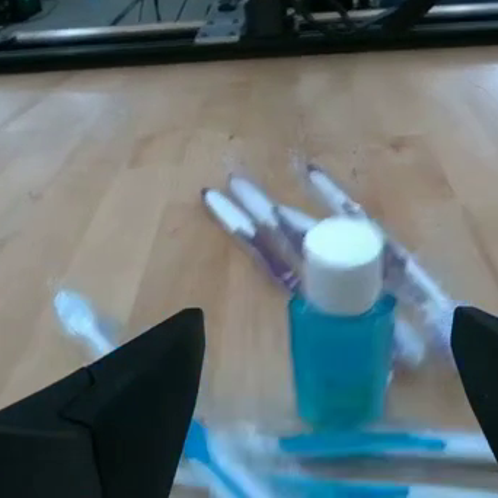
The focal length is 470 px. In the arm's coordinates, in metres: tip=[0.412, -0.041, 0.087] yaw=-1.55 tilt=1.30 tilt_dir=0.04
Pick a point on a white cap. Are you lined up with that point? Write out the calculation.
White cap: pixel (342, 265)
Spot straight below the gripper: below the picture
Gap right in the picture ~ 0.006 m
Gap up in the picture ~ 0.022 m
Picture right, in the arm's axes = (cos(yaw), sin(yaw)) = (cos(-1.55), sin(-1.55)) = (0.021, -1.000)
Picture up, in the arm's axes = (-sin(yaw), cos(yaw)) = (1.000, 0.021)
Move = gap right * picture right + gap up * picture up = 0.006 * (0.021, -1.000) + 0.022 * (1.000, 0.021) = (0.022, -0.006) m
New position = tip + move = (0.412, -0.041) + (0.022, -0.006) = (0.434, -0.047) m
Distance to move = sqrt(0.022**2 + (-0.006)**2) = 0.023 m
Lined up (within 0.02 m)? 0.023 >= 0.02, so no
